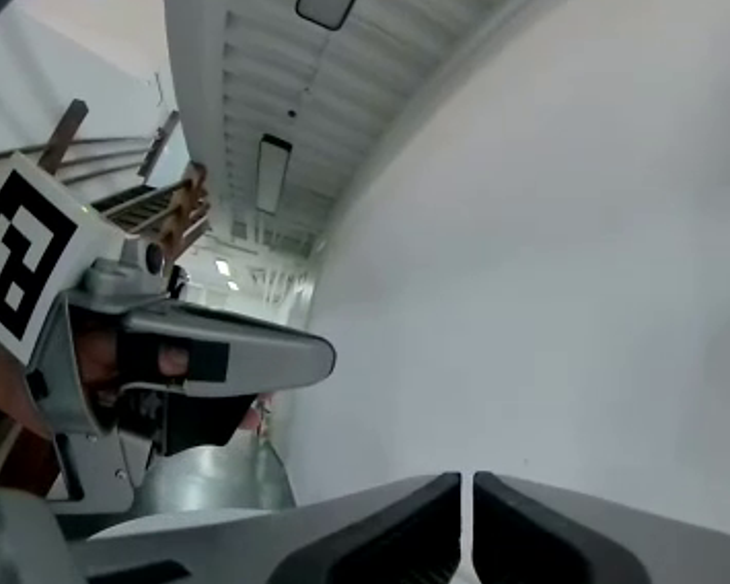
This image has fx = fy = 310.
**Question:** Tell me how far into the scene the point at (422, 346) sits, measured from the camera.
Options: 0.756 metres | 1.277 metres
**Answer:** 0.756 metres

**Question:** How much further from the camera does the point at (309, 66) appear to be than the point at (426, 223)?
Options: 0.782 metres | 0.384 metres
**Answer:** 0.782 metres

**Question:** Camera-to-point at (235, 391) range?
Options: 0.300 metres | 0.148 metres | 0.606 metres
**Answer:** 0.148 metres

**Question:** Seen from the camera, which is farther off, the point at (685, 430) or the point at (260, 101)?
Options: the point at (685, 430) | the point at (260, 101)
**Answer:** the point at (260, 101)

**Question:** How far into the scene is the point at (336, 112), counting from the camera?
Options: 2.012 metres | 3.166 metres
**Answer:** 2.012 metres

